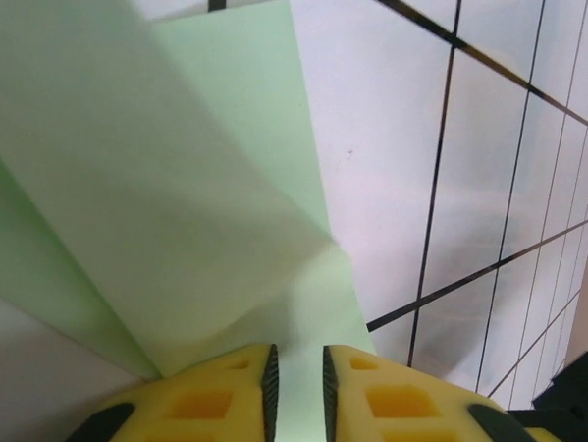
Report the depth value at the white gridded desk at (394, 179).
a. 17.8 cm b. 35.5 cm c. 12.6 cm d. 25.1 cm
-> c. 12.6 cm
Find the depth of the point at (127, 93).
a. 6.2 cm b. 9.2 cm
-> a. 6.2 cm
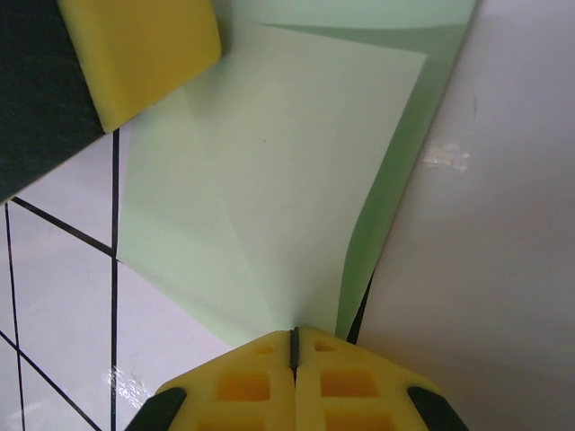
Report the depth value at the worktop at (503, 269).
a. 6.8 cm b. 14.6 cm
-> a. 6.8 cm
Find the depth of the point at (383, 287).
a. 3.5 cm b. 8.2 cm c. 2.3 cm d. 5.4 cm
-> b. 8.2 cm
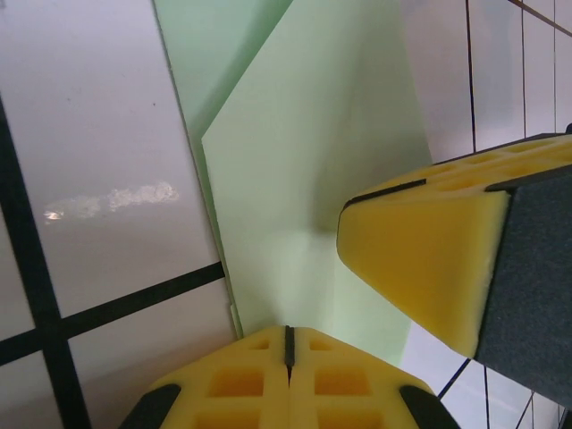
Report the depth value at the folded green paper at (295, 179).
a. 4.8 cm b. 6.9 cm c. 9.9 cm d. 14.1 cm
-> c. 9.9 cm
Find the depth of the point at (117, 254).
a. 6.8 cm b. 13.5 cm
-> a. 6.8 cm
